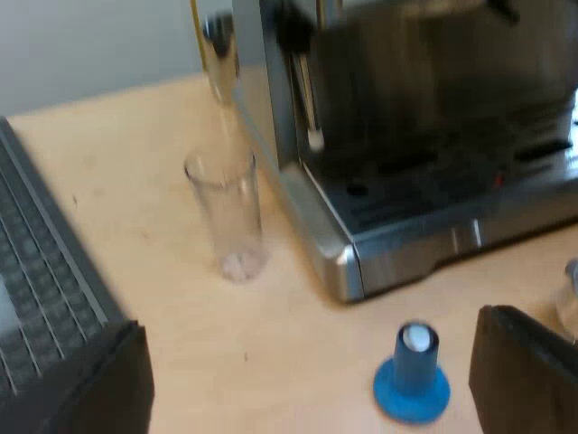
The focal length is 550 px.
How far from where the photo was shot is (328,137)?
483 millimetres

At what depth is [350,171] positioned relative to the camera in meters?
0.473

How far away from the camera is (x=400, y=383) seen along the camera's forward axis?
356 mm

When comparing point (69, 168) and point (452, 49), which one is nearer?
point (452, 49)

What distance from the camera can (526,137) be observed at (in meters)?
0.490

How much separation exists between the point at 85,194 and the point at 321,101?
0.273 m

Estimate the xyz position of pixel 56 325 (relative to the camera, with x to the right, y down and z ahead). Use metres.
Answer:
(-0.183, 0.073, 0.422)

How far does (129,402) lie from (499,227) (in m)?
0.385

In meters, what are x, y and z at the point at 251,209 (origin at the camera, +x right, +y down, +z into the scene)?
(-0.034, -0.016, 0.417)

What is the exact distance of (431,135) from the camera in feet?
1.655

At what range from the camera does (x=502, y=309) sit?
11.3 cm

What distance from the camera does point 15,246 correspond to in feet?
1.620

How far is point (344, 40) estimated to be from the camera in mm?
430

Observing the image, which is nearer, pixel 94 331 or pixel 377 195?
pixel 94 331

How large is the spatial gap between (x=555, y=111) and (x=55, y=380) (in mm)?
528

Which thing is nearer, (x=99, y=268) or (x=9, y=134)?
(x=99, y=268)

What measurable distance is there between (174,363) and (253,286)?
91 millimetres
